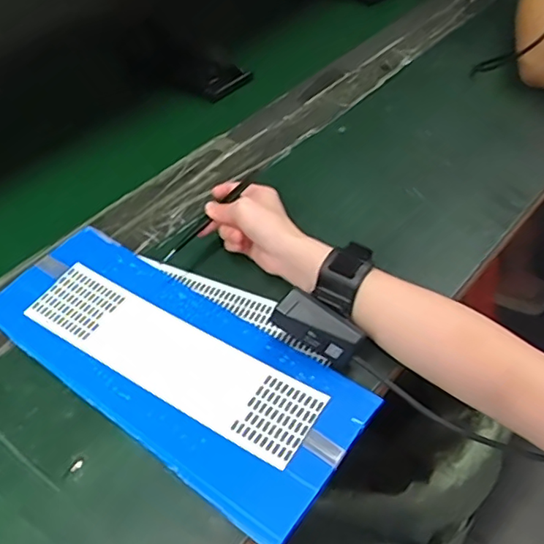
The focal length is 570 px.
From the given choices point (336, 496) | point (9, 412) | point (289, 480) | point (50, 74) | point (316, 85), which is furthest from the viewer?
point (50, 74)

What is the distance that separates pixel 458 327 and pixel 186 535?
0.241 meters

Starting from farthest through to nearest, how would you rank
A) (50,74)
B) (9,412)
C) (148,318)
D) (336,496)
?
(50,74)
(336,496)
(148,318)
(9,412)

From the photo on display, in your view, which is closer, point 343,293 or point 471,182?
point 343,293

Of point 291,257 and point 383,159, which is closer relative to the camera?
point 291,257

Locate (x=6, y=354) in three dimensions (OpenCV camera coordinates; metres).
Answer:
(-0.221, 0.068, 0.477)

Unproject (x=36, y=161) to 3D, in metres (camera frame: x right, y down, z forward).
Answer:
(-0.376, -0.177, 0.916)

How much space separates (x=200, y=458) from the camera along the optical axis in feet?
1.325

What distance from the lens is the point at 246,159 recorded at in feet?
2.114

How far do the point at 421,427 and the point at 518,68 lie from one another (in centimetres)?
46.2

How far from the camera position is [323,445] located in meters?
0.405

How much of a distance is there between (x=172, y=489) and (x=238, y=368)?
10.2 centimetres

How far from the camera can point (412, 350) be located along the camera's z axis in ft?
1.451

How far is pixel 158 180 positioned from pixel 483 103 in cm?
39.4

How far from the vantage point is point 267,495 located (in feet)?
1.258

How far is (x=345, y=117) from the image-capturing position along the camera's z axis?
0.707m

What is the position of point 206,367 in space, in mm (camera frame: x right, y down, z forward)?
(-52, 76, 455)

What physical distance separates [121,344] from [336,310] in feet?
0.589

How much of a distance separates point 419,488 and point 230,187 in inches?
15.91

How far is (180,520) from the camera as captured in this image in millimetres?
379

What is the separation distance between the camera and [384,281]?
0.459 metres

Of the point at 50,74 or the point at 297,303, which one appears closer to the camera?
the point at 297,303

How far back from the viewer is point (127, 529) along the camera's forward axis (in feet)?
1.240
